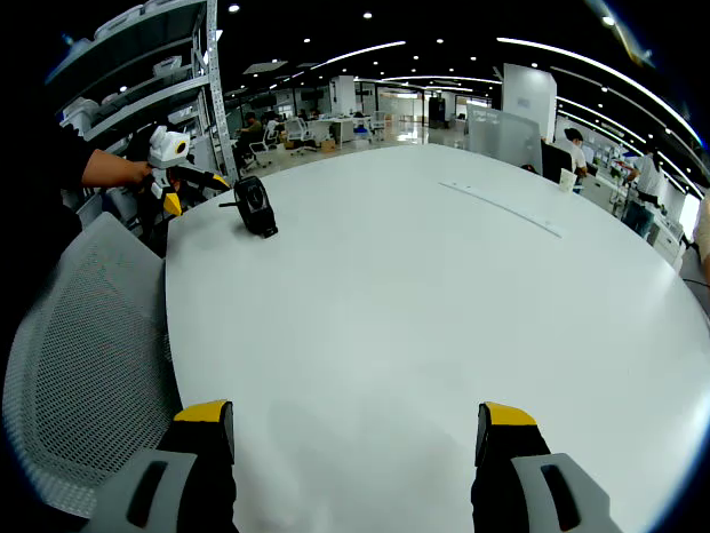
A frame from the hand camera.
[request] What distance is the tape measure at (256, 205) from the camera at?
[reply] 35.6 centimetres
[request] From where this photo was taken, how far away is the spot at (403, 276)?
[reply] 25.4 centimetres
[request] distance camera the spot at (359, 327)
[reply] 20.7 centimetres
